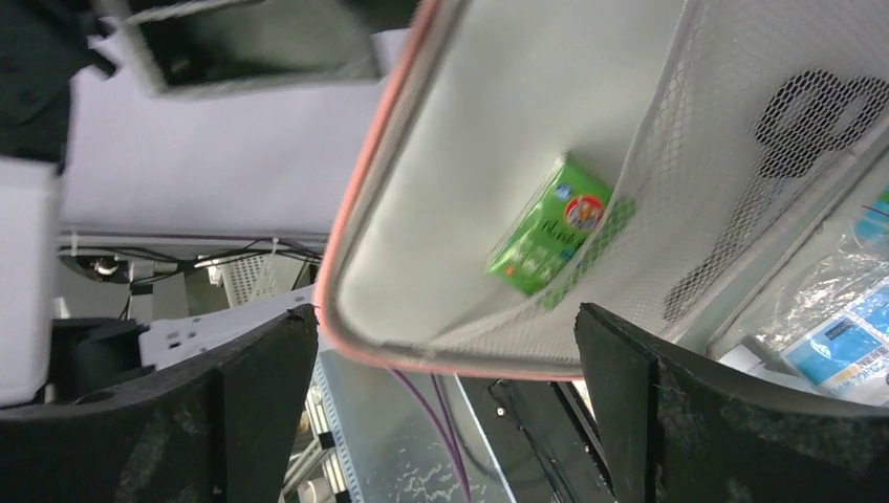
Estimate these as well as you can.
Which of the scissors seen at <812, 100> or the medicine kit seen at <622, 147> does not have the other one to its right, from the camera's view?
(A) the scissors (B) the medicine kit
A
From the camera's view, which side of the medicine kit seen at <622, 147> should I push, right or left, to slide it away from the scissors seen at <812, 100>?
(A) left (B) right
B
